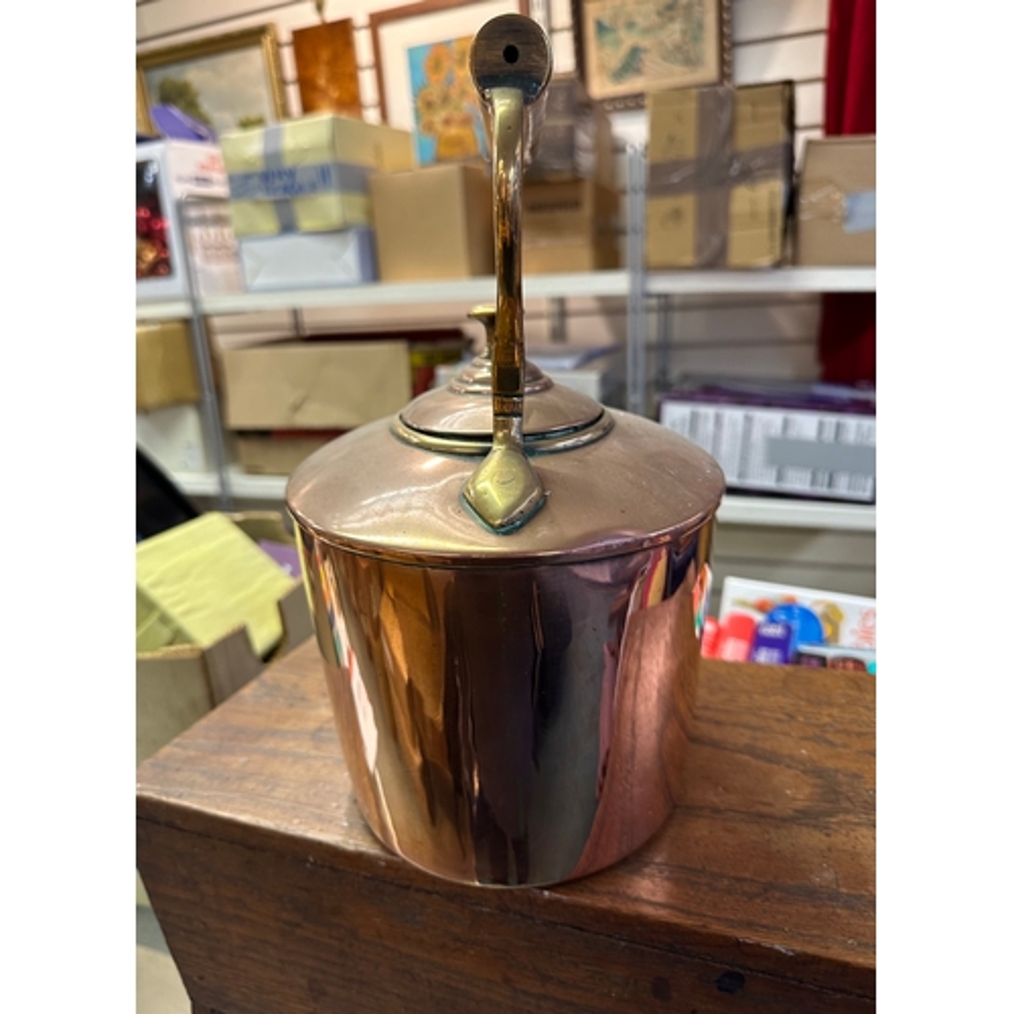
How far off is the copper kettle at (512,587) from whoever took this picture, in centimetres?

Approx. 31.5 centimetres

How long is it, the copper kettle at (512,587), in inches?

Approx. 11.4 inches

